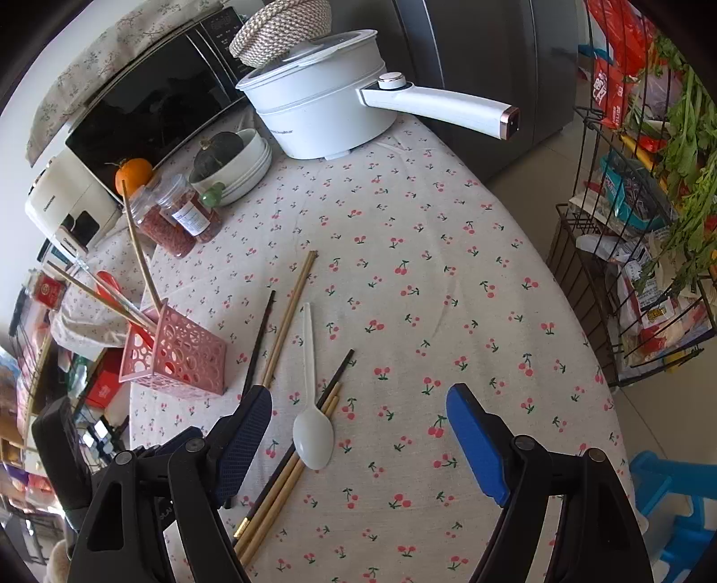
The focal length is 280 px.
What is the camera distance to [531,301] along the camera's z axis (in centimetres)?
21.0

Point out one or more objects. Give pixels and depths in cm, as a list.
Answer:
- white plastic spoon (314, 431): 21.6 cm
- white electric pot (314, 117): 30.8 cm
- dark squash (216, 153): 35.8 cm
- pink perforated basket (179, 359): 22.2 cm

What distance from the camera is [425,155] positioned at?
33.3 cm

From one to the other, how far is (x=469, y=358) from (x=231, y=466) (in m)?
0.192

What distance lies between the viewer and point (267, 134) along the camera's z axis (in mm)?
515

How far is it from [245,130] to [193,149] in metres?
0.195

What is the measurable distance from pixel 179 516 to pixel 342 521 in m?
0.186

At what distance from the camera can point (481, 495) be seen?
0.158 meters

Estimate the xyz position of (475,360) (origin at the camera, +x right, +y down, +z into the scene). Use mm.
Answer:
(93, 36, 208)

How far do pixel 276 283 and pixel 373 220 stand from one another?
135 millimetres

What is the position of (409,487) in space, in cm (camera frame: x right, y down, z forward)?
(3.7, 13.1, 17.9)

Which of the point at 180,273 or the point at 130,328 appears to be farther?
the point at 180,273

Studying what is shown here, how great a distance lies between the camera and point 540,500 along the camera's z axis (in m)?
0.046

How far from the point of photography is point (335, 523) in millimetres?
180

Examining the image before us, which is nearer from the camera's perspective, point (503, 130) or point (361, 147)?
point (503, 130)

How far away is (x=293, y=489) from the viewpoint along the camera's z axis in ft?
0.669

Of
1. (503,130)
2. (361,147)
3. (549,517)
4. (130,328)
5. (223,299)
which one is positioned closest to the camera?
(549,517)

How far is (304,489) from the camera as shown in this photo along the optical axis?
20.2 cm
